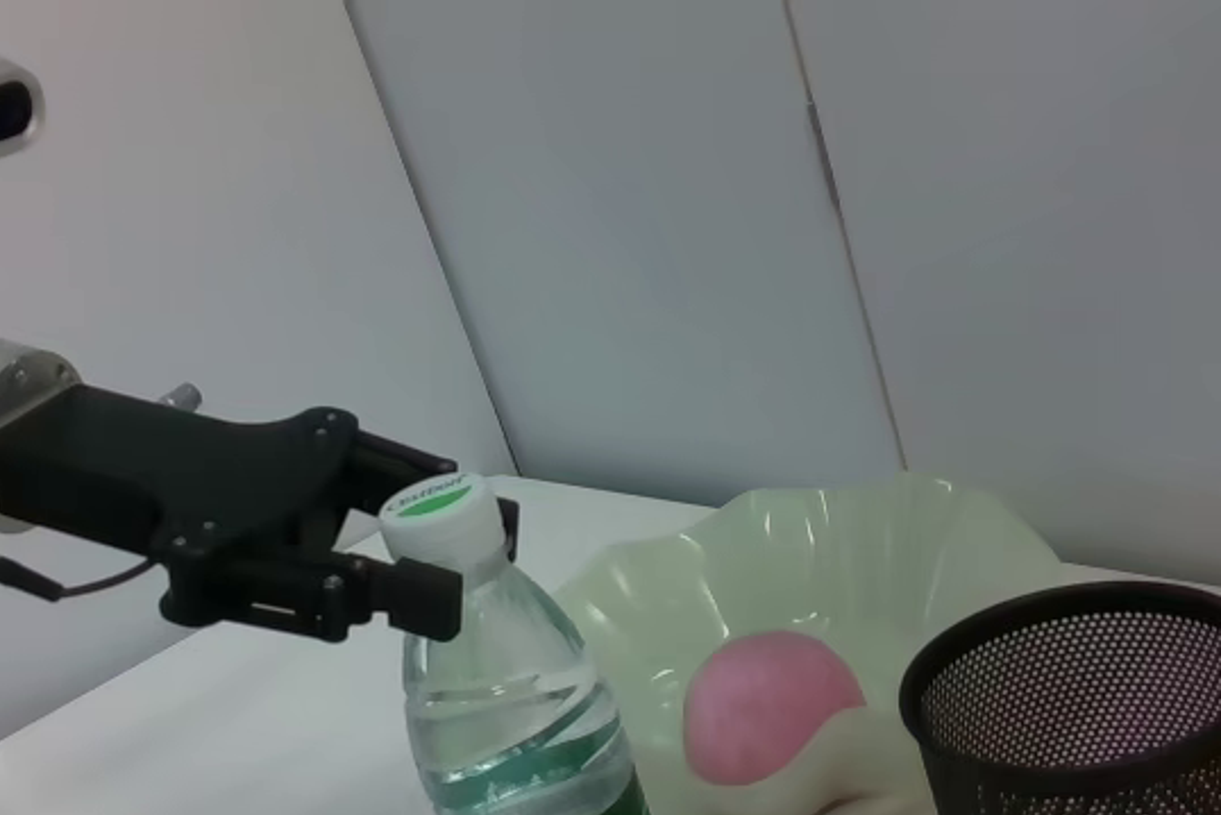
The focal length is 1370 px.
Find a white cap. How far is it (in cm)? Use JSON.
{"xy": [441, 521], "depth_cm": 36.1}
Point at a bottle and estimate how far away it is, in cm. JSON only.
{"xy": [523, 754], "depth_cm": 37.2}
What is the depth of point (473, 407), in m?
0.978
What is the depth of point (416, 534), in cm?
36.1
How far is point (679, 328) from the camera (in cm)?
75.3
